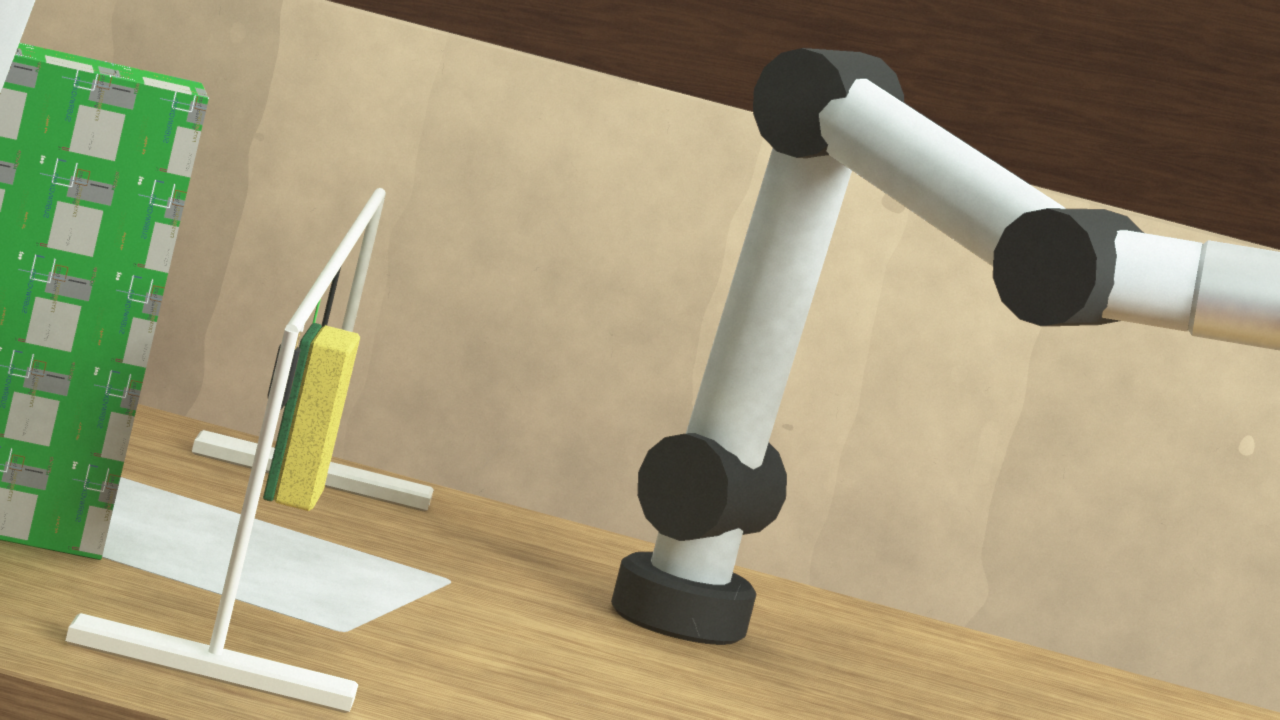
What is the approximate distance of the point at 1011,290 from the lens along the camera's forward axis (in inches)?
109.49

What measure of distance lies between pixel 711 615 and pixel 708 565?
0.107ft

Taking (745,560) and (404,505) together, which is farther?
(745,560)

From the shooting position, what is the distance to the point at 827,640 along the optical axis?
3.15 meters

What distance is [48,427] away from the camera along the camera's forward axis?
285.8 centimetres

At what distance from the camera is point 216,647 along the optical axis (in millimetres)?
2686

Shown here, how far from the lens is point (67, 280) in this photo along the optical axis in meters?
2.84

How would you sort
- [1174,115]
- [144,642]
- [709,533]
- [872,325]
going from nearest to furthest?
[144,642], [709,533], [872,325], [1174,115]

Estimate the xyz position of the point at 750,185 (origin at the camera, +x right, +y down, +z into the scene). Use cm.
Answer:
(7.9, -12.5, 350.3)

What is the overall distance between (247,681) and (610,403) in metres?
0.90

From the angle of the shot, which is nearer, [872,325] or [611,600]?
[611,600]

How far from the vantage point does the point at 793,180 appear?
3.01m

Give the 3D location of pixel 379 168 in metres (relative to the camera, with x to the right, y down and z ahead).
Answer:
(-0.188, -0.138, 3.536)

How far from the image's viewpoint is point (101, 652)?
2.68 m

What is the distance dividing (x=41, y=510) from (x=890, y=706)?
540 mm

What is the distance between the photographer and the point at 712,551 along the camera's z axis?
305.8cm

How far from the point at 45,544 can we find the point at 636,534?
76.1 centimetres
